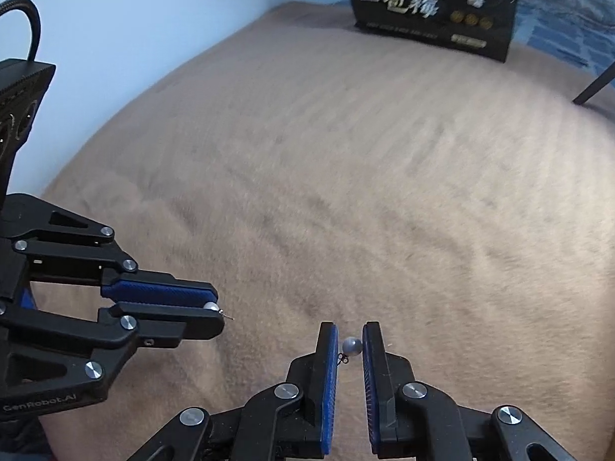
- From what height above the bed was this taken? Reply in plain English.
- The camera is 160 mm above the bed.
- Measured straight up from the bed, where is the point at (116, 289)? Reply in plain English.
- The point at (116, 289) is 65 mm above the bed.
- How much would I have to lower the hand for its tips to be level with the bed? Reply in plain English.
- To bring its tips level with the bed, the hand must descend 31 mm.
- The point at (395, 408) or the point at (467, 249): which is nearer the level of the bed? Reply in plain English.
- The one that's lower is the point at (467, 249).
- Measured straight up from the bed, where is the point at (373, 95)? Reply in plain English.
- The point at (373, 95) is 0 mm above the bed.
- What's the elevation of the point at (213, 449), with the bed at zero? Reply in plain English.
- Relative to the bed, the height of the point at (213, 449) is 84 mm.
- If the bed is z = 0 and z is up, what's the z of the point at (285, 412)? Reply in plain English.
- Measured up from the bed, the point at (285, 412) is at 77 mm.
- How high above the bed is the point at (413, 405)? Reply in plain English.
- Relative to the bed, the height of the point at (413, 405) is 74 mm.
